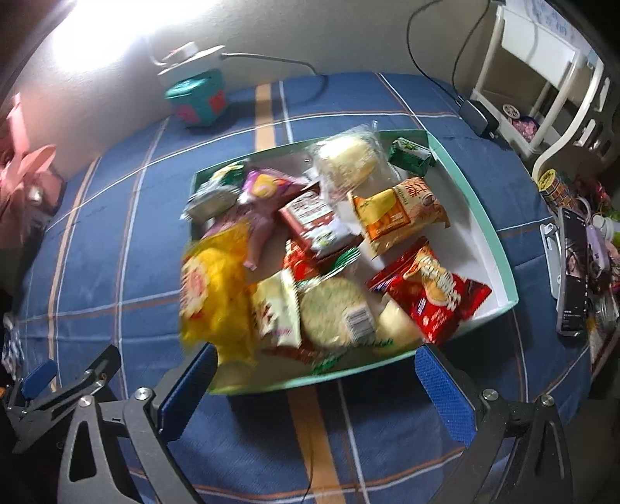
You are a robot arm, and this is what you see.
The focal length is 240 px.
Q1. How far does the spot at pixel <252, 236> sit from the red packet at <433, 294> in cm?
A1. The Euclidean distance from the red packet at <433, 294> to the spot at pixel <252, 236> measures 15.4 cm.

Q2. is there a round cracker pack here
(yes/no)
A2. Yes

Q3. From this vantage point, how far off is the orange packet at <399, 213> in cm?
A3. The orange packet at <399, 213> sits 19.2 cm from the camera.

Q4. Looking at this photo, what's the depth of the charger at <478, 116> in cm?
A4. The camera is separated from the charger at <478, 116> by 26.3 cm.

